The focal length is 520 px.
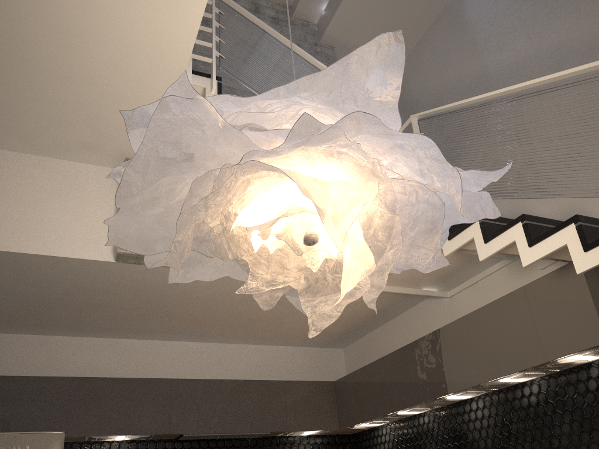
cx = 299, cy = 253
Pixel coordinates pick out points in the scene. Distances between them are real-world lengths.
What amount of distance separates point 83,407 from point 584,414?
405 cm

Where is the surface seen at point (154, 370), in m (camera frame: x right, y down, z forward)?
(-1.52, 1.23, 5.43)

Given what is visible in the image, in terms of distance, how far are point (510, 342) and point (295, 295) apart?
2.28 meters

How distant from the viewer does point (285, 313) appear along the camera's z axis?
16.8 ft

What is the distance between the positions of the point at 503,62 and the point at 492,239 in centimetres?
214

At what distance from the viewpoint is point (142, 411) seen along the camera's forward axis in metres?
4.87

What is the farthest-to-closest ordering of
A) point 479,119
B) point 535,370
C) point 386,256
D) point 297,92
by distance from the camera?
point 535,370
point 479,119
point 386,256
point 297,92

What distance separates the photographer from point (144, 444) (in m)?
5.07

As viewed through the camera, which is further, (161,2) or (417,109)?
(417,109)

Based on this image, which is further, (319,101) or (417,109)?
(417,109)

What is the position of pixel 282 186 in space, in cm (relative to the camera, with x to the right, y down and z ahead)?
(-4, -17, 133)

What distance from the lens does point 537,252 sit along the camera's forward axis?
2.77 meters

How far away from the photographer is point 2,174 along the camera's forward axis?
12.3 feet

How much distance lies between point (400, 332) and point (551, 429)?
196 cm

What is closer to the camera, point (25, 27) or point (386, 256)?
point (386, 256)

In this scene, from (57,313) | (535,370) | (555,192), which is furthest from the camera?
(57,313)

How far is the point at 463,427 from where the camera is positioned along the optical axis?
4357 mm

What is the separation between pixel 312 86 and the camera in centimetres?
108

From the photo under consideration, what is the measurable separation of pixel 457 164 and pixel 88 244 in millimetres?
2654

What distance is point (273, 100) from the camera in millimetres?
1286

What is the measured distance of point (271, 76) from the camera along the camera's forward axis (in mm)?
3756

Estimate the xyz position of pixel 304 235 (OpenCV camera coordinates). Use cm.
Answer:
(1, -4, 130)

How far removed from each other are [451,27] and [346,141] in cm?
467
